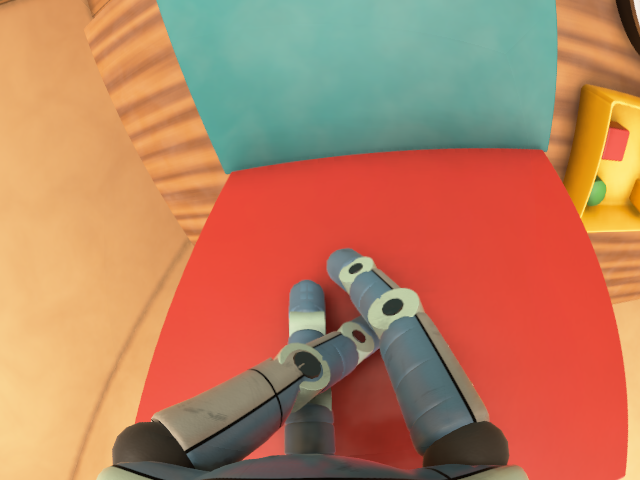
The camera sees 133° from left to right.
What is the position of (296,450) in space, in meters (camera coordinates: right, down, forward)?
(-0.008, 0.074, 0.077)

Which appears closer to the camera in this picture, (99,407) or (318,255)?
(318,255)

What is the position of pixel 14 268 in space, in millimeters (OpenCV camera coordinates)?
(-1263, 118, 623)

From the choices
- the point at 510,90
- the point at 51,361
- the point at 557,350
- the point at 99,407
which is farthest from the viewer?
the point at 99,407

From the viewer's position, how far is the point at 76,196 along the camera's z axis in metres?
0.950

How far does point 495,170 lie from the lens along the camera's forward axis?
0.177m

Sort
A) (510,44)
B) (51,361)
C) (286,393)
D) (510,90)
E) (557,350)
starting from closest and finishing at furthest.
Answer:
(286,393) → (557,350) → (510,44) → (510,90) → (51,361)

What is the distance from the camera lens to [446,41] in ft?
0.483

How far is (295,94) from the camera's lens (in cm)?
20.2

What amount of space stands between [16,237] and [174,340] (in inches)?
49.61

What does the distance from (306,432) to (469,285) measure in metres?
0.111

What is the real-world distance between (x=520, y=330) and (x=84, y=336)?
1.565m

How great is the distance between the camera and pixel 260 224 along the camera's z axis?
0.673 ft

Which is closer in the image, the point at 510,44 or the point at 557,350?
the point at 557,350

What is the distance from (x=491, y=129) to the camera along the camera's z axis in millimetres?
184

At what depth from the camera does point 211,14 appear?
0.157 m

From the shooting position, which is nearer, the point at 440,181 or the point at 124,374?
the point at 440,181

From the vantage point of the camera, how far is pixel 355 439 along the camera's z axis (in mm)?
104

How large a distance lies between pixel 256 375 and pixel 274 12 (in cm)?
22.5

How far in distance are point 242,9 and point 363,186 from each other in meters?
0.172

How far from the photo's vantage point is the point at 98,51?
0.275 m

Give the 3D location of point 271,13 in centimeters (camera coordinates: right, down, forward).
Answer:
(-3.6, -17.0, 15.5)

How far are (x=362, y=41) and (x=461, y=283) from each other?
17.6 centimetres
